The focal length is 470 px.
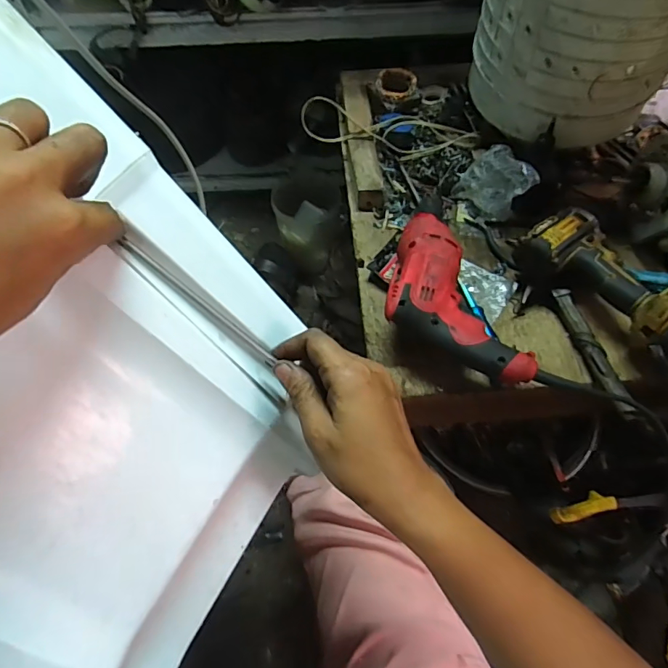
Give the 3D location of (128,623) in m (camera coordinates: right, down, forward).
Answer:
(-0.120, 0.169, 0.277)

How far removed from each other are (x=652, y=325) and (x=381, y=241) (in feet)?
1.123

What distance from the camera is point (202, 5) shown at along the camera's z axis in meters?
0.782

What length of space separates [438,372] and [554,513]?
0.256 m

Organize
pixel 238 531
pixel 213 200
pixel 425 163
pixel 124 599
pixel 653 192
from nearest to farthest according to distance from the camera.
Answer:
pixel 124 599 < pixel 238 531 < pixel 653 192 < pixel 425 163 < pixel 213 200

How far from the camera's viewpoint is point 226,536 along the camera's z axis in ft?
1.122

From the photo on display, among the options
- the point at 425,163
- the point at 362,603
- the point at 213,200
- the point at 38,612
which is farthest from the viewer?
the point at 213,200

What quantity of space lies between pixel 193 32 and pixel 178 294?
29.05 inches

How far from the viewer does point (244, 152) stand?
1161 millimetres

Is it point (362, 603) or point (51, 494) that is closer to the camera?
point (51, 494)

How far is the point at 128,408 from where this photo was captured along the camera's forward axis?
0.287 m

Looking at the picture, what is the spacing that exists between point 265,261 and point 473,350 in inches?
22.25

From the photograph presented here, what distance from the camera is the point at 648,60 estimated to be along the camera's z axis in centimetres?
53.2

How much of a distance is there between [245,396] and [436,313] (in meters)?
0.266

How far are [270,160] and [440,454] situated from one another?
819mm

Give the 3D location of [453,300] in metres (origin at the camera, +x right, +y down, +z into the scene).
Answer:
(0.136, -0.038, 0.539)

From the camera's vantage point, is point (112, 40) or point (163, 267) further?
point (112, 40)

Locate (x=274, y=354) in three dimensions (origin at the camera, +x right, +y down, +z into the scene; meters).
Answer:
(-0.040, 0.014, 0.323)

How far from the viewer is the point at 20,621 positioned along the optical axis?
0.803 ft

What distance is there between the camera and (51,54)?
271 mm

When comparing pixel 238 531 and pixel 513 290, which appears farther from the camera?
pixel 513 290

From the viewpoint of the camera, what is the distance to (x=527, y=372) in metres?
0.488

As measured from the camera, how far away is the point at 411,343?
0.591 m
